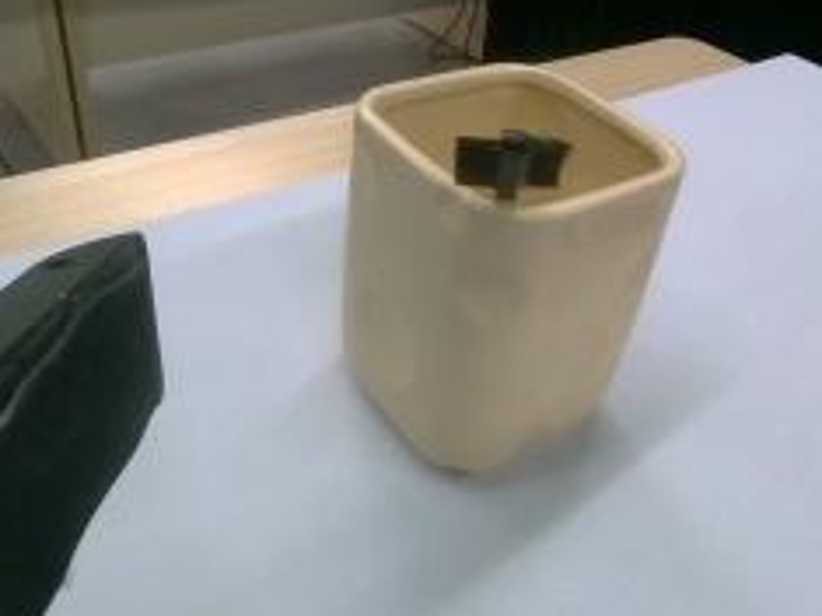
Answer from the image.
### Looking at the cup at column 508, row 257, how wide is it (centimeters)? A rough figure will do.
approximately 10 cm

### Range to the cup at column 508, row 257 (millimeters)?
approximately 194 mm

